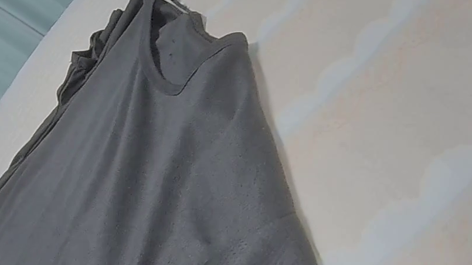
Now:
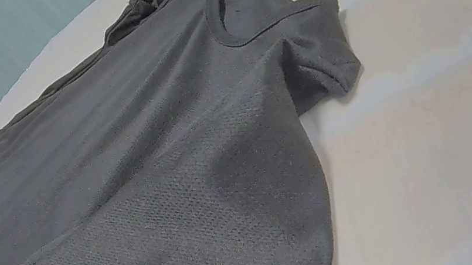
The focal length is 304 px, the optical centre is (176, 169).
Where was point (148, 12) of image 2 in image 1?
[91, 66]
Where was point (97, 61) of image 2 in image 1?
[56, 123]
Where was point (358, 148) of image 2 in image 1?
[290, 161]
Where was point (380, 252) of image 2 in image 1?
[322, 235]
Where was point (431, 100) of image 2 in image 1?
[337, 109]
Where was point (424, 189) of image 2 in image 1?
[343, 181]
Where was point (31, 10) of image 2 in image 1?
out of view
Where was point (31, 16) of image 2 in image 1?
out of view
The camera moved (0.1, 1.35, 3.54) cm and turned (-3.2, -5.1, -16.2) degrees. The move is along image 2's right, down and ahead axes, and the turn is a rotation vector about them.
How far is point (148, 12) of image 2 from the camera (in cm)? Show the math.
In image 1: (91, 66)
Lens distortion: too large to triangulate
Depth ≈ 35.2 cm
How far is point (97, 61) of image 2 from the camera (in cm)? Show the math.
In image 1: (56, 123)
Lens distortion: too large to triangulate
Depth ≈ 38.2 cm
